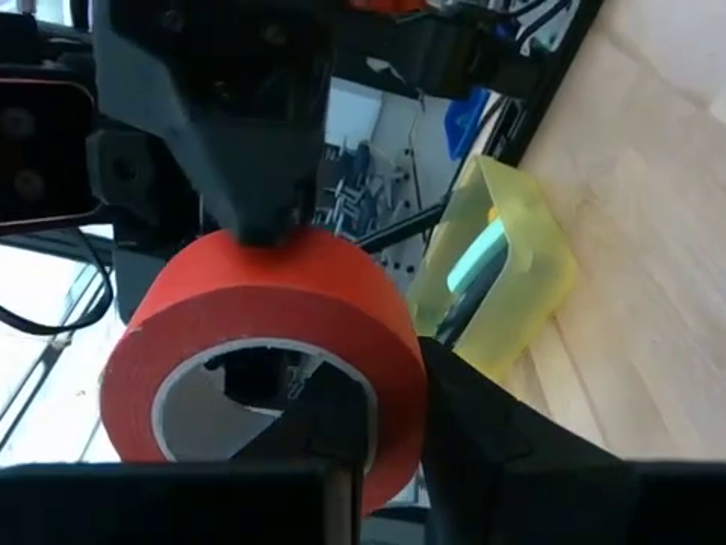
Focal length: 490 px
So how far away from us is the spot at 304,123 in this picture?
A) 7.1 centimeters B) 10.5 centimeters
B

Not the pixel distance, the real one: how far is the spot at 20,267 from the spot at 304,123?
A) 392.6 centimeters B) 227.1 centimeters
A

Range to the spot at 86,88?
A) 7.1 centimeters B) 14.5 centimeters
B

